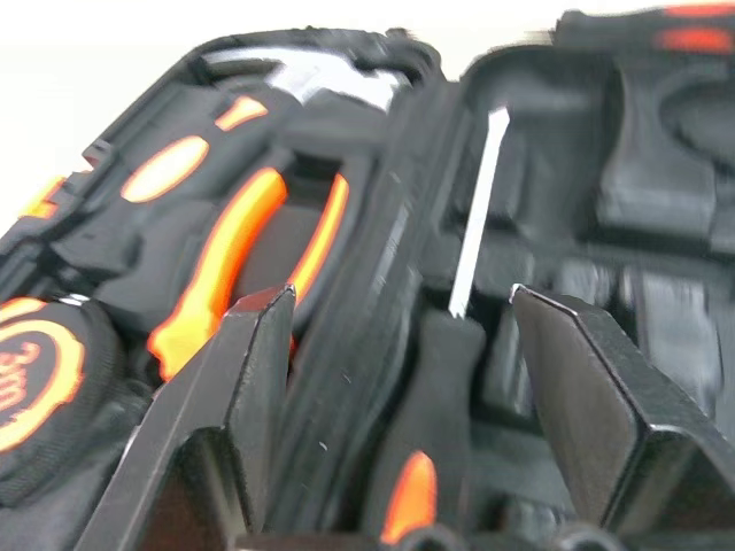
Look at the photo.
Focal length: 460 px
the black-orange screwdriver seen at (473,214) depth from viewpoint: 153 mm.
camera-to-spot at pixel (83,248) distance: 167 mm.
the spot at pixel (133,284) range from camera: 153 mm.
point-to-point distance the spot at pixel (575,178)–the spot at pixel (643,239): 32 mm.
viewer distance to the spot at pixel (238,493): 64 mm.
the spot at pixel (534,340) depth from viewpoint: 100 mm.
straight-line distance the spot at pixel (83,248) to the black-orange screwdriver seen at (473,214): 142 mm.
